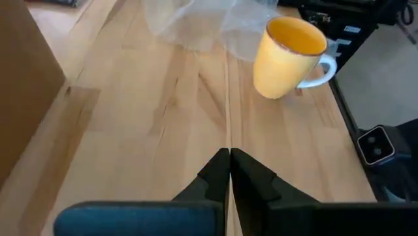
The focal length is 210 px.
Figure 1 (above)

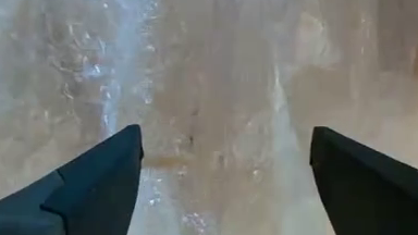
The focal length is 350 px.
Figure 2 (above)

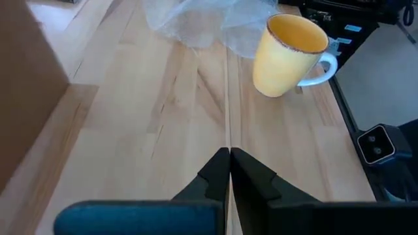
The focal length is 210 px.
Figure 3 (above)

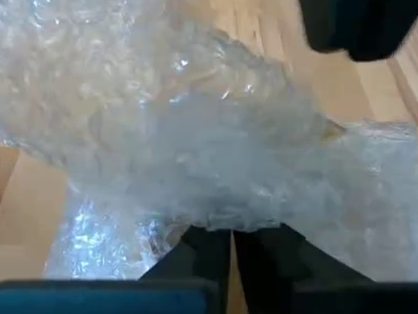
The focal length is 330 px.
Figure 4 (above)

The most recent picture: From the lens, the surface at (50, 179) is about 219 mm away.
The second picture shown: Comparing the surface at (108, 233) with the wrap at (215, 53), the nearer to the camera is the surface at (108, 233).
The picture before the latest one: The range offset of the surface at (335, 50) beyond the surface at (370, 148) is 360 mm.
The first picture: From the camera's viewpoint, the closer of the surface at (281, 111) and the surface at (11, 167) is the surface at (11, 167).
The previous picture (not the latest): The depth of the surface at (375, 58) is 1854 mm.
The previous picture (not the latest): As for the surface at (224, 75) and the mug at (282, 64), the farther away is the surface at (224, 75).
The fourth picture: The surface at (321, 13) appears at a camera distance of 66 mm.
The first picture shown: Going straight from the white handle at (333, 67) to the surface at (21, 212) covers 415 mm.
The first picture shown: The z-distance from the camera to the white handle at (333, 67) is 308 mm.
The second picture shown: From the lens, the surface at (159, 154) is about 178 mm away.
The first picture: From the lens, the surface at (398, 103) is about 1561 mm away.
